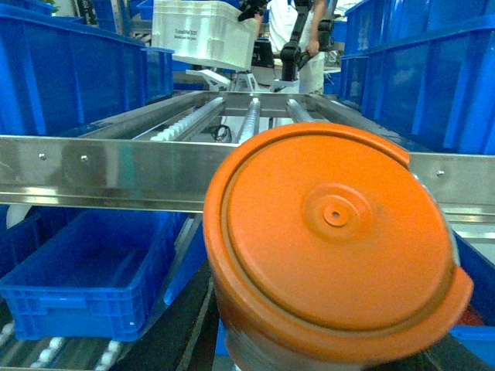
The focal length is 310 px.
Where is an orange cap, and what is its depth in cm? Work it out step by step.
Location: (329, 243)
Edges: (213, 269), (443, 220)
Size in the image = sqrt((443 - 213)^2 + (269 - 220)^2) = 235 px
True size: about 4.7 cm
Distance from the camera = focal length * true size / size in the image = 310 * 4.7 / 235 = 6.2 cm
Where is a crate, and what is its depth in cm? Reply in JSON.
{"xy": [203, 31], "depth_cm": 117.9}
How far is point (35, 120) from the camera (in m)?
0.425
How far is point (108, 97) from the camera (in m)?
0.630
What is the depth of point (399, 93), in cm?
57.8
